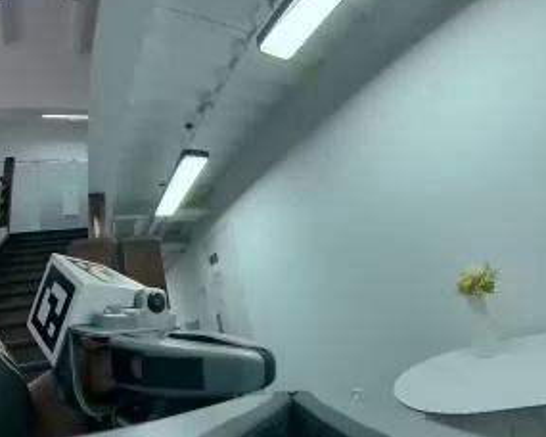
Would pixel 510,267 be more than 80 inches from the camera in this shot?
nope
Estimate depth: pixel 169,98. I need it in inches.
~82.0 inches
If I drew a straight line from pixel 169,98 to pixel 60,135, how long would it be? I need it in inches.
~64.9 inches
